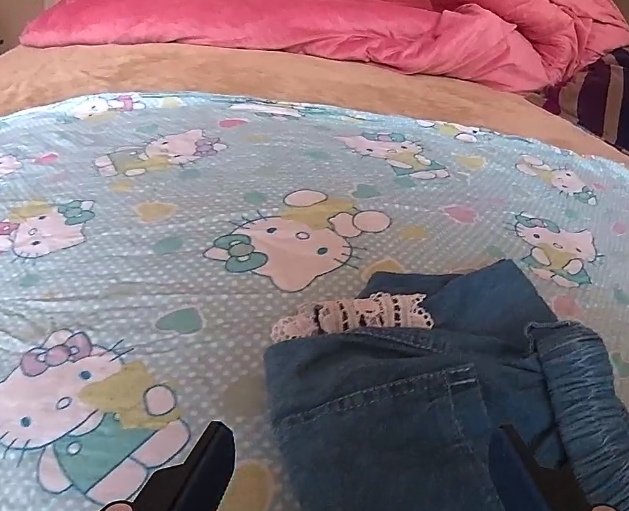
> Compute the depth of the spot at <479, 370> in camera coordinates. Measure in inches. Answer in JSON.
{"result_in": 6.4}
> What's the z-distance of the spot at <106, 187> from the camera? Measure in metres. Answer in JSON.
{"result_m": 0.339}
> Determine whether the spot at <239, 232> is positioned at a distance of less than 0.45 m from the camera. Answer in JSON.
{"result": true}
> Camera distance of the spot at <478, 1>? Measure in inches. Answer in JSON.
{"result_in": 29.9}
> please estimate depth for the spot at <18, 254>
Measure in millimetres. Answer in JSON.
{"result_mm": 263}
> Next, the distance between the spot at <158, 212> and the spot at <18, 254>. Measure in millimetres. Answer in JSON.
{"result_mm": 119}
